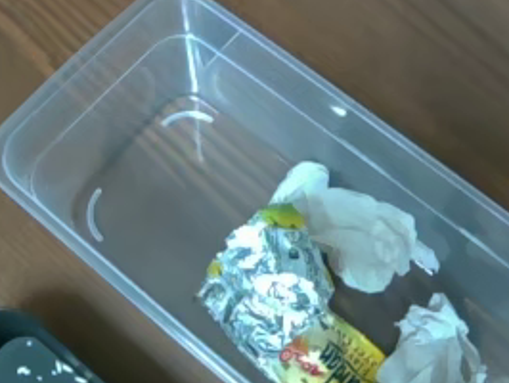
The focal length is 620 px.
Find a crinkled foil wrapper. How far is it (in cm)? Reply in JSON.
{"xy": [266, 292], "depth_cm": 31.5}
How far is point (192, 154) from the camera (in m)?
0.384
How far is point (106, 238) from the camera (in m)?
0.359
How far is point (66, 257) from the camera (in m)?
0.352
